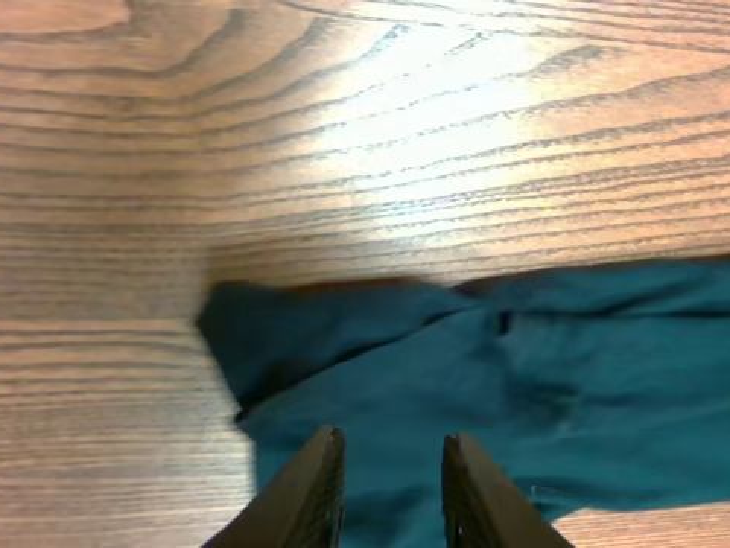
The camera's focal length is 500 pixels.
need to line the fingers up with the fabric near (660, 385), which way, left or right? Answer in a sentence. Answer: Relative to the gripper, the fabric is on the right.
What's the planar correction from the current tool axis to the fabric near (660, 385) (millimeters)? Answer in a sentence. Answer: The alignment correction needed for the fabric near (660, 385) in the gripper's own frame is 142 millimetres right and 97 millimetres down.
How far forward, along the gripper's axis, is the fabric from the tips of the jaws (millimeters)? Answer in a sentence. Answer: The fabric lies ahead of the gripper tips, along the gripper axis, by 140 millimetres.
